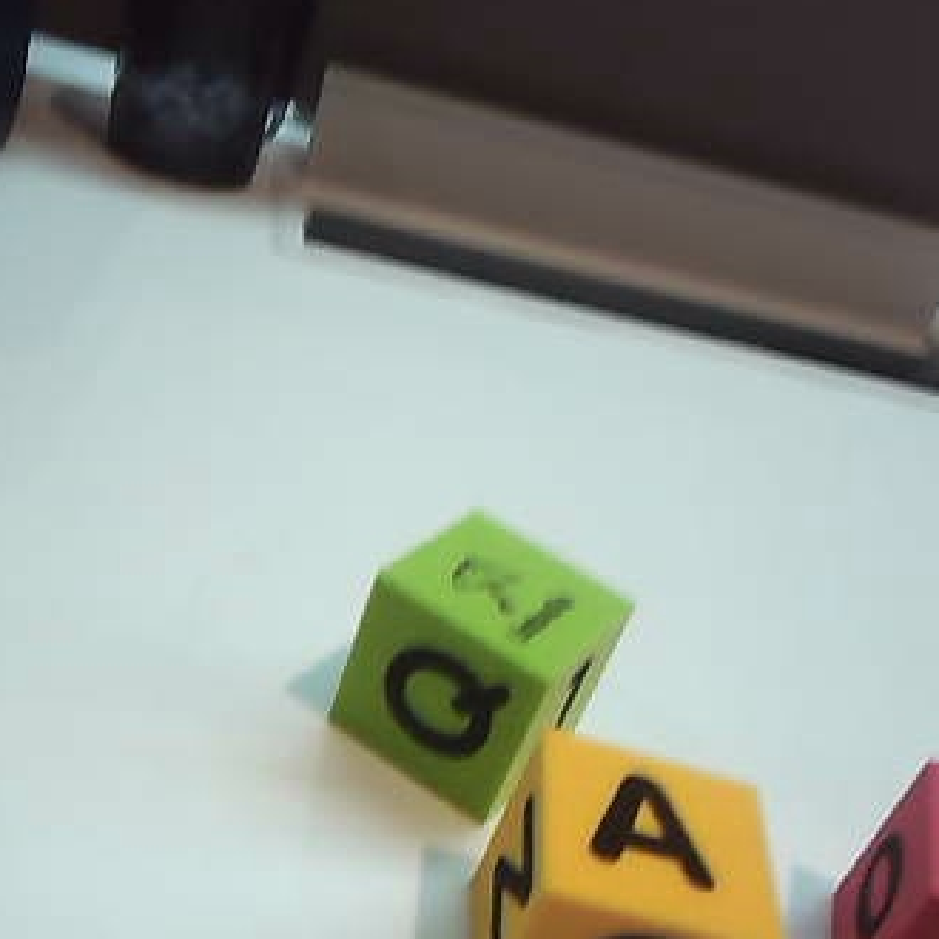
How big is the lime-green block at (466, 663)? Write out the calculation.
Real size ≈ 6.9 cm
Edges: (401, 767), (540, 548)
Size in the image = √((540 - 401)² + (767 - 548)²) = 259 px
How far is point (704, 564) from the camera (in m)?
0.470
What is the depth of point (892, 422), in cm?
62.9
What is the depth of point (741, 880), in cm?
26.4
